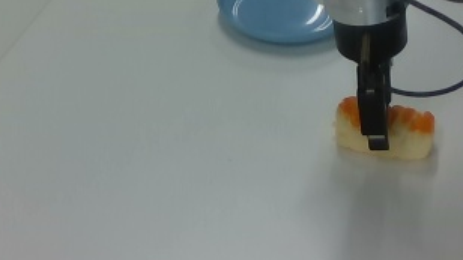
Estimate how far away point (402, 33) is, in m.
0.944
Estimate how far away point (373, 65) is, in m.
0.951
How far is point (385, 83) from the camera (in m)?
0.976
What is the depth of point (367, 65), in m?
0.952
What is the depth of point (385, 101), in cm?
97.6
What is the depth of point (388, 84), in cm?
97.5
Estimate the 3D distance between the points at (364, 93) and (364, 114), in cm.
2.5
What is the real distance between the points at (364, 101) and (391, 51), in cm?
5.8
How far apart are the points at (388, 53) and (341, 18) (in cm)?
6.6
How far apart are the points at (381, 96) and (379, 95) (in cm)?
0.2
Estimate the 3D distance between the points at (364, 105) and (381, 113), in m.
0.019
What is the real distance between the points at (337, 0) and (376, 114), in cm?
13.1
